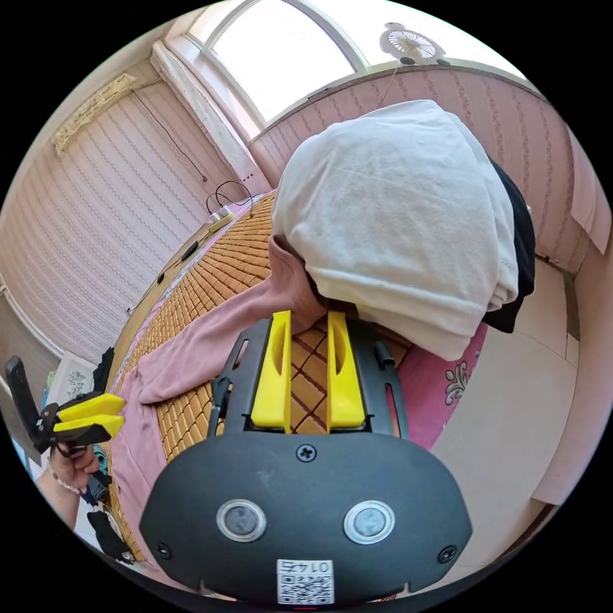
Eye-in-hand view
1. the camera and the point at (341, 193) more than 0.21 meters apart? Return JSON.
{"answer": false}
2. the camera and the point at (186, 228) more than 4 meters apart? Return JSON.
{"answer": false}
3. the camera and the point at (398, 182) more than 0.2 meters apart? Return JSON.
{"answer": false}
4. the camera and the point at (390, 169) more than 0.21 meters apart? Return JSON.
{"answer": false}
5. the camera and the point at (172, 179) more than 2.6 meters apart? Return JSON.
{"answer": false}
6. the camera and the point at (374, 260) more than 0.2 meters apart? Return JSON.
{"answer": false}
